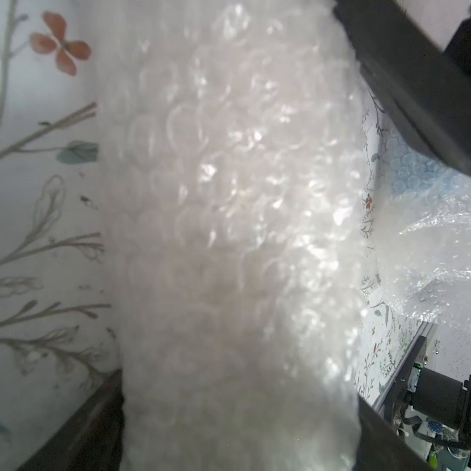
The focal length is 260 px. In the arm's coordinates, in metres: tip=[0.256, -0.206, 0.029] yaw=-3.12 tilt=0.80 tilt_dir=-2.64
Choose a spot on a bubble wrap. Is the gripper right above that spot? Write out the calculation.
Bubble wrap: at (435, 224)
Where the gripper would land: (192, 351)
Gap right in the picture ≈ 0.209 m
Gap up in the picture ≈ 0.040 m
Picture right, in the arm's axes = (cos(yaw), sin(yaw)) = (cos(-3.12), sin(-3.12)) = (-1.000, -0.022)
Picture up, in the arm's axes = (-sin(yaw), cos(yaw)) = (0.022, -1.000)
Move = gap right × picture right + gap up × picture up = 0.209 × (-1.000, -0.022) + 0.040 × (0.022, -1.000) = (-0.208, -0.045) m
New position = tip + move = (0.256, -0.206) + (-0.208, -0.045) = (0.048, -0.251) m
Distance to move = √((-0.208)² + (-0.045)²) = 0.213 m
Lined up (within 0.02 m)? 0.213 ≥ 0.02, so no
